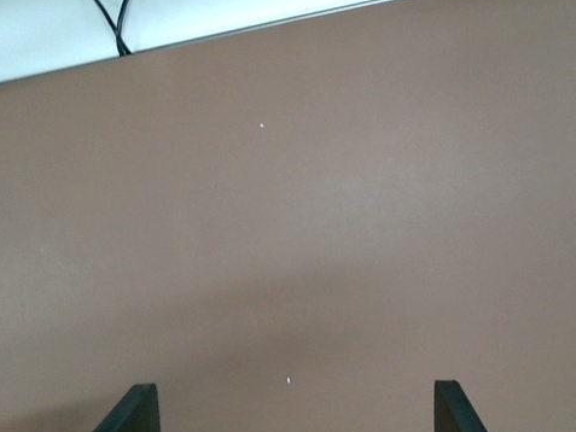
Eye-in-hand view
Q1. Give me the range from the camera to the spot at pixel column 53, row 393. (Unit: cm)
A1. Looks like 64.9 centimetres.

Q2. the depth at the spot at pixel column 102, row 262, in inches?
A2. Looks like 25.6 inches.

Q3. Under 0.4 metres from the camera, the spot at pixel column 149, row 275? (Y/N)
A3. N

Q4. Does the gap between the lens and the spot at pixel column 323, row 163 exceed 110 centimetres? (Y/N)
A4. N

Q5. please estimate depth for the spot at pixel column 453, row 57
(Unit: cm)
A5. The spot at pixel column 453, row 57 sits about 62.2 centimetres away.

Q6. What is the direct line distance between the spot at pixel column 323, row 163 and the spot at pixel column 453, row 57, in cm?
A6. 23.1 centimetres

